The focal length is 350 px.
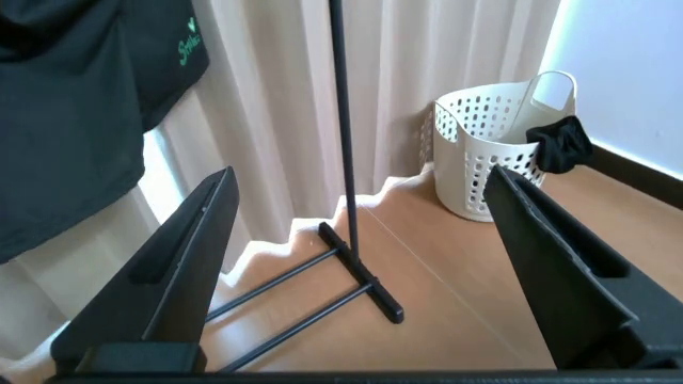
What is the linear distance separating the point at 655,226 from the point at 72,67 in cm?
148.4

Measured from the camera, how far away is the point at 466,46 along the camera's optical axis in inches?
43.38

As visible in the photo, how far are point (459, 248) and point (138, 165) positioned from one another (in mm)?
907

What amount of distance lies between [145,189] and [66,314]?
0.36 m

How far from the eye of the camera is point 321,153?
1.00 meters

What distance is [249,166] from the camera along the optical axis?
2.998ft

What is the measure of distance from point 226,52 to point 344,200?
2.215 feet

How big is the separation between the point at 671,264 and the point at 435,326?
70.3 centimetres

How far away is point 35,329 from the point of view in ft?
2.85

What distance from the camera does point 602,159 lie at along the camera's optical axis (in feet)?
4.17

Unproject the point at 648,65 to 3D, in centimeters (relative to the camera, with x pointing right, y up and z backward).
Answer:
(96.0, 38.9, -106.8)

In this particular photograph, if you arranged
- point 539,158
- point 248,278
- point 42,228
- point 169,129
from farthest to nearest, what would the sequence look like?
1. point 248,278
2. point 539,158
3. point 169,129
4. point 42,228

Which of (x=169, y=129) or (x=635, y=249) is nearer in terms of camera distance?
(x=169, y=129)

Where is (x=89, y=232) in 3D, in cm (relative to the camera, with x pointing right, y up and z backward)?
(-57.8, -9.4, -81.1)

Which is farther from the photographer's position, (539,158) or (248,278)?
(248,278)

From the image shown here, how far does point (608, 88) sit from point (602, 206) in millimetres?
405

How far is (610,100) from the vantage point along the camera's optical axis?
3.899 feet

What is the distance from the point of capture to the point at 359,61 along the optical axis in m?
0.95

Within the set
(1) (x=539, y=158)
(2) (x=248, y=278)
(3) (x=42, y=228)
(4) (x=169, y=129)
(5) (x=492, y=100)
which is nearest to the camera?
(3) (x=42, y=228)

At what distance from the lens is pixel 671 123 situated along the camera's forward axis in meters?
1.07

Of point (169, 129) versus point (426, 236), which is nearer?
point (169, 129)

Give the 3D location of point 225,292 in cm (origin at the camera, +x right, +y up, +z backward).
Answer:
(-32.5, -29.5, -102.0)

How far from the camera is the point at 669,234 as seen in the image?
1047mm
